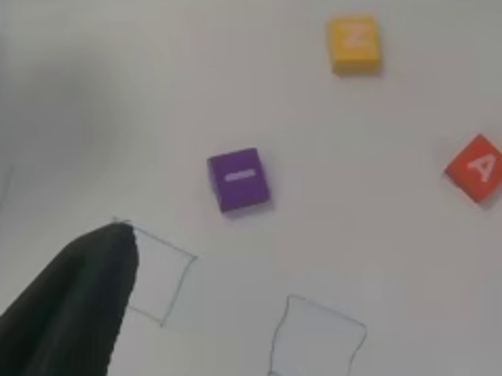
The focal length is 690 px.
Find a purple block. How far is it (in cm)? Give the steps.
Position in the image: (235, 167)
Endpoints: (232, 152), (245, 205)
Apparent span = sqrt((245 - 232)^2 + (205 - 152)^2) = 55 px
Physical span: about 3.2 cm
Distance from the camera = focal length * physical span / apparent span = 690 * 3.2 / 55 = 40.1 cm
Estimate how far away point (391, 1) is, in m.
0.451
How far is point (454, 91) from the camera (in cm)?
44.6
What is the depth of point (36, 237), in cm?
39.0
